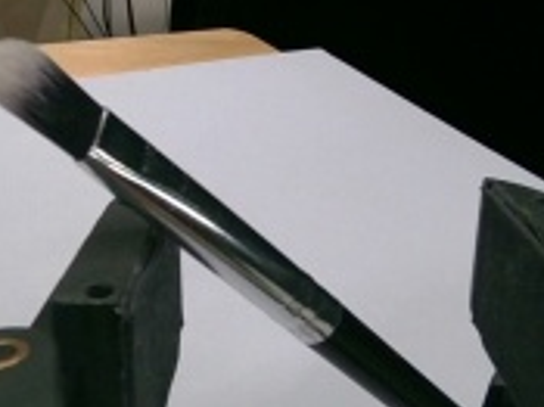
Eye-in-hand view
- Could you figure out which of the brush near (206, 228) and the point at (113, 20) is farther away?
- The point at (113, 20)
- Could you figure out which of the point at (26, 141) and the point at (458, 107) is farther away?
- The point at (458, 107)
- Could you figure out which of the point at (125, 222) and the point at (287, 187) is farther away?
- The point at (287, 187)
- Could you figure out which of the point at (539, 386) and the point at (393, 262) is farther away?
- The point at (393, 262)
